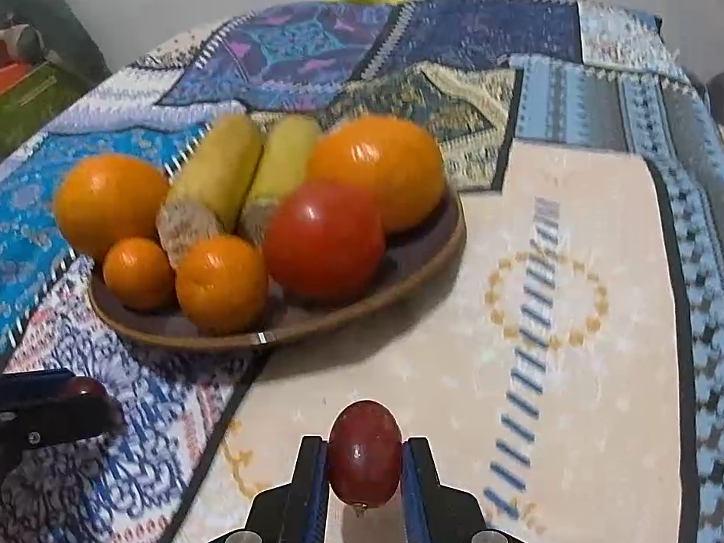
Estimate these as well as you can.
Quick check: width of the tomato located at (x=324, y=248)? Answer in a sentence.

For the tomato located at (x=324, y=248), the width is 4.6 cm.

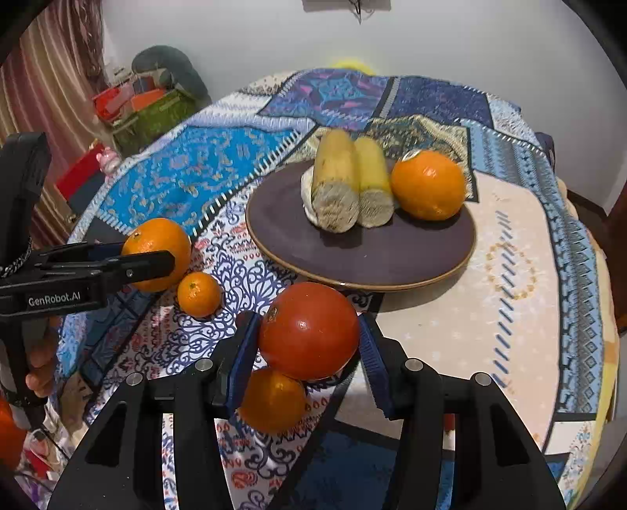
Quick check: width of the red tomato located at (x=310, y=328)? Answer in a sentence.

For the red tomato located at (x=310, y=328), the width is 4.4 cm.

